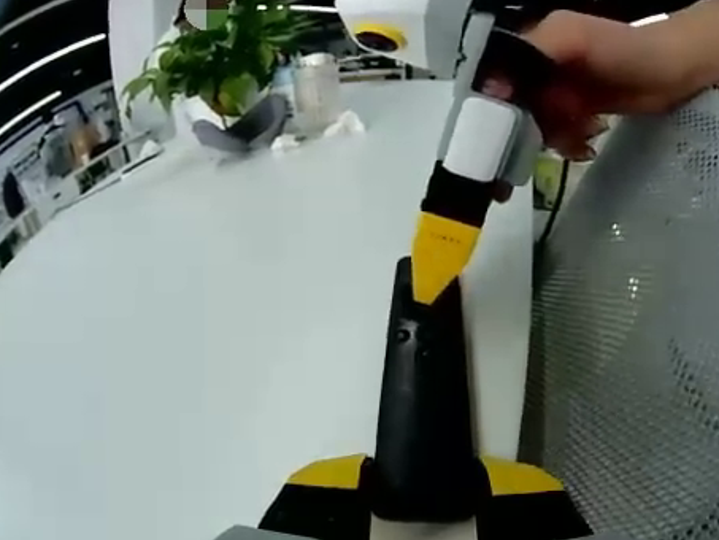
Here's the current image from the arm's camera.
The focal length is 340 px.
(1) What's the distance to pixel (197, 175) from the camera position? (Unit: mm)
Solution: 494
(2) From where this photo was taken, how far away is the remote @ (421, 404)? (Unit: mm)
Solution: 125
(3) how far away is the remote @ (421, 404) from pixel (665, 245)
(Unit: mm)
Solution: 127
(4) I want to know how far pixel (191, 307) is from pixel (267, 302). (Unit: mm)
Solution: 66
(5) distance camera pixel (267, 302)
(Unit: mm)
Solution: 216
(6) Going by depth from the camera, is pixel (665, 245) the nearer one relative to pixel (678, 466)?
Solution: No.
